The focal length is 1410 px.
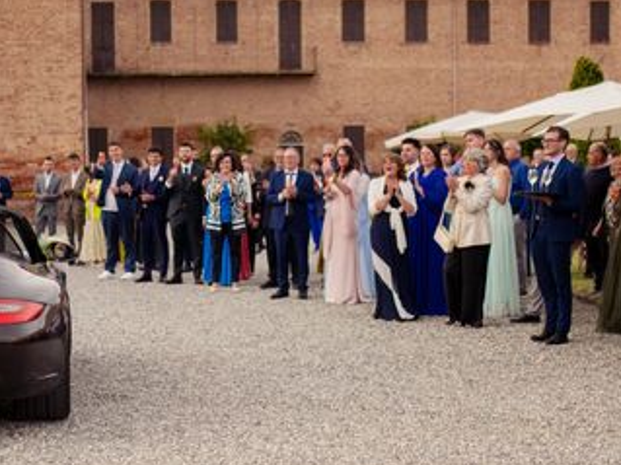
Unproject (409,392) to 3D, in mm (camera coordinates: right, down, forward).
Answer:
(692, 1110, 9829)

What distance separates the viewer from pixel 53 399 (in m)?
8.55

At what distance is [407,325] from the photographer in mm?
14359

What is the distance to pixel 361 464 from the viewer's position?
7355 mm

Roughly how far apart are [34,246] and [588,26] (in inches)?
1762

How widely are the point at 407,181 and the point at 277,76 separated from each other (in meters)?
36.4

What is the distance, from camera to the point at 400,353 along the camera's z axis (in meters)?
12.1

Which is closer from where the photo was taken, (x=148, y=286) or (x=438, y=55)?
(x=148, y=286)

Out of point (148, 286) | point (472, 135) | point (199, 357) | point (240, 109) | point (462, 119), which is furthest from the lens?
point (240, 109)

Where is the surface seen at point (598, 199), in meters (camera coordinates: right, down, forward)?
(3.21, -0.37, 15.58)

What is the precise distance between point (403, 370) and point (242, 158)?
987 centimetres

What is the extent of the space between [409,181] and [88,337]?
4.23m

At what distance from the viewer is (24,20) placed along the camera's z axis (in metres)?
37.6

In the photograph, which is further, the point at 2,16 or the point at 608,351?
the point at 2,16

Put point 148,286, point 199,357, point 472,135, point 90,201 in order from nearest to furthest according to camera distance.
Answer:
point 199,357 → point 472,135 → point 148,286 → point 90,201

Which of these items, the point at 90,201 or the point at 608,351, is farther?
the point at 90,201

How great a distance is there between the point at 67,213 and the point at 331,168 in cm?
801

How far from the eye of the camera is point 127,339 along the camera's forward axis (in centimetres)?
1305

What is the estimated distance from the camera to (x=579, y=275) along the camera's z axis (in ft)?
67.4

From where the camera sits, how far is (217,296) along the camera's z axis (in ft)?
57.8

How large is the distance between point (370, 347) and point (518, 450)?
4821 mm

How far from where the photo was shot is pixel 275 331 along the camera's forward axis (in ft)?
44.9

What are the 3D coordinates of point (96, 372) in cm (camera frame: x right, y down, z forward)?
(-164, 107, 1090)
